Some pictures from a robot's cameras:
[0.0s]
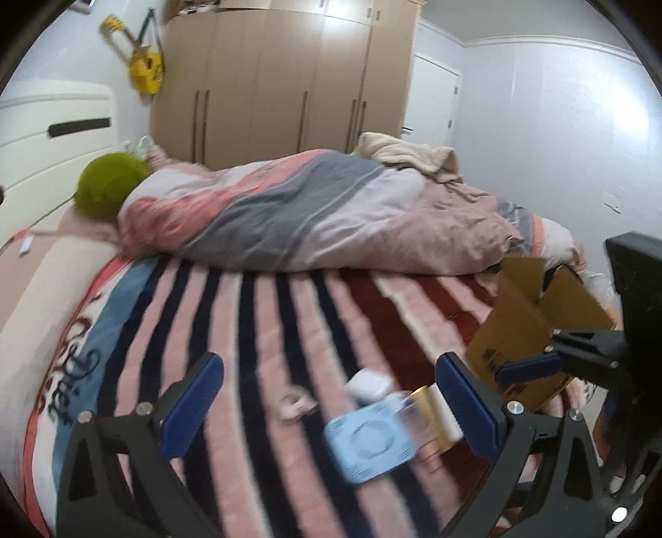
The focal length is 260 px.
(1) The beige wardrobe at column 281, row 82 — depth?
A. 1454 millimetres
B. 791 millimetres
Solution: A
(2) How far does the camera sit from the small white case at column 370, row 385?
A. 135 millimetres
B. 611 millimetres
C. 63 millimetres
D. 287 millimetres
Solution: D
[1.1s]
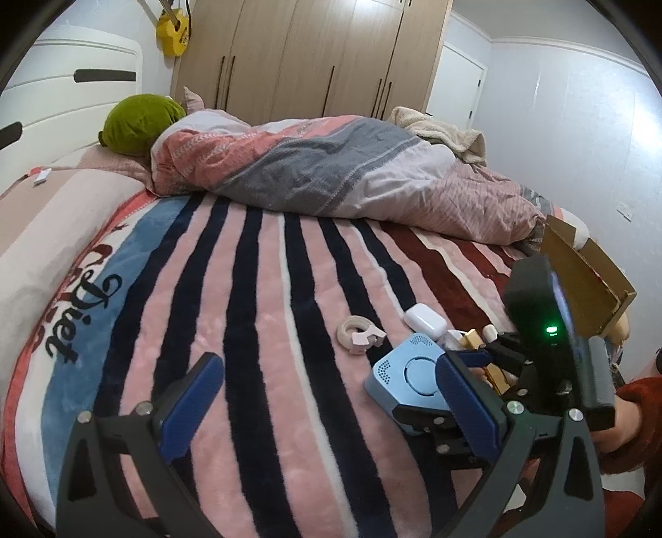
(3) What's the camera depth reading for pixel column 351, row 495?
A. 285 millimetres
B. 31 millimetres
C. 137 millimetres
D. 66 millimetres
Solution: C
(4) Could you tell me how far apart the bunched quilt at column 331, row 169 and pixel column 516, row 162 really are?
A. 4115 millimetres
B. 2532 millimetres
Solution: B
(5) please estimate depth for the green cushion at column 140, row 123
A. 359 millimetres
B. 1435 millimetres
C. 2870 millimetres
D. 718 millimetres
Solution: A
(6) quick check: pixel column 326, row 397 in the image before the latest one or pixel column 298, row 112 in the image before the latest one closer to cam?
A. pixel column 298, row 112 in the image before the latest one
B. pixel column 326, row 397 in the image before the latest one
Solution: B
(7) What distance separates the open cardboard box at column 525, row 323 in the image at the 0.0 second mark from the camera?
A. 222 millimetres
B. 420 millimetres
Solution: A
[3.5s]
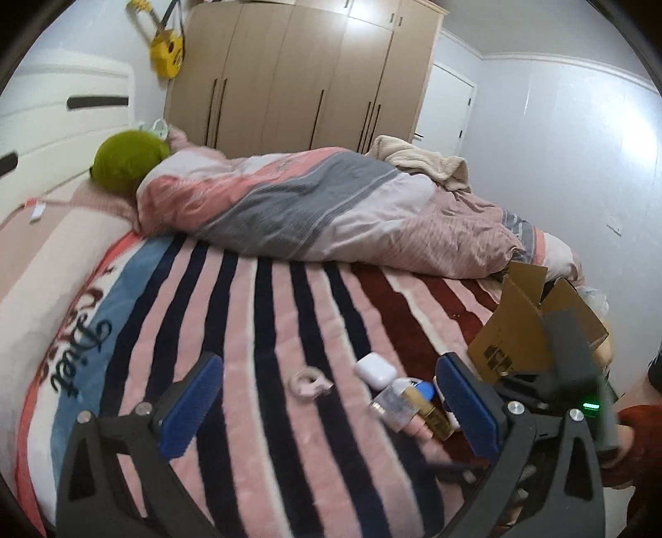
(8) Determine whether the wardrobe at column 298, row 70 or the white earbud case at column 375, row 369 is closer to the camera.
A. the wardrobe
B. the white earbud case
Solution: B
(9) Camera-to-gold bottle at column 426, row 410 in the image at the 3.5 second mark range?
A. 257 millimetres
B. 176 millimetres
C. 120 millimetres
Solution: A
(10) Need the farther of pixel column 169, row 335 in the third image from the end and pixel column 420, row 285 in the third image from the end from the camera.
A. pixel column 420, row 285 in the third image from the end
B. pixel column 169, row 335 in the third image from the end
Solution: A
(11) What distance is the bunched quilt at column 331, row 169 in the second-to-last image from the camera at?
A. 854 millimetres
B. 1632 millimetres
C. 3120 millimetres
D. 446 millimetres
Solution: D
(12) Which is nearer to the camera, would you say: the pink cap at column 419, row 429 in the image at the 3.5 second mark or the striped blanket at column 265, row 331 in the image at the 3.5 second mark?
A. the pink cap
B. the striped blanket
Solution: A
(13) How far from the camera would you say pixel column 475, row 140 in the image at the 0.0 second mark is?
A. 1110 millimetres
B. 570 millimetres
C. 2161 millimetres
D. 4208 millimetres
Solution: C
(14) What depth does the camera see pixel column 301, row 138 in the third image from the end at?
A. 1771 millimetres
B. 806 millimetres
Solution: A
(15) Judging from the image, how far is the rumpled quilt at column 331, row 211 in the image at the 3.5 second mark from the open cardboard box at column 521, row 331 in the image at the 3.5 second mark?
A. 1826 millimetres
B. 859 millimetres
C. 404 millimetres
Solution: C
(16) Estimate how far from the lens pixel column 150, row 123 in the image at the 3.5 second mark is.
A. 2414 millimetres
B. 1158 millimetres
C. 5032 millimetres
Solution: B
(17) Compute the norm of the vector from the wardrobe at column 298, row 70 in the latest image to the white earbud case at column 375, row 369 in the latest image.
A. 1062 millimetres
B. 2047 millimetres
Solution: B
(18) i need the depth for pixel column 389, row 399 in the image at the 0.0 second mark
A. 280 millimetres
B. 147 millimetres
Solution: A
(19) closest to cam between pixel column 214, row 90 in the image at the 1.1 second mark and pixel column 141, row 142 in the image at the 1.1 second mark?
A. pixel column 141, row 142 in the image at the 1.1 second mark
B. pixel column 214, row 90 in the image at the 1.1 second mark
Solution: A
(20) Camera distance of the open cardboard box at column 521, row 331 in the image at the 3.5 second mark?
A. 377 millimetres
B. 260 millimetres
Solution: B
